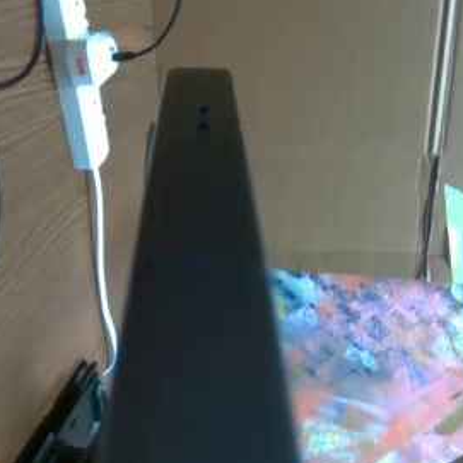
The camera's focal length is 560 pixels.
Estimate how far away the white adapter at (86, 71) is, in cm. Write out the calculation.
Real span ≈ 6.7 cm
Edges: (54, 78), (116, 65)
Span in the image = √((116 - 54)² + (78 - 65)²) = 63 px
Distance = focal length × real span / span in the image = 560 × 6.7 / 63 = 59.6 cm
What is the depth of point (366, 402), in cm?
107.9
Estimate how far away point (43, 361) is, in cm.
59.2
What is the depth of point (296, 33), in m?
0.850
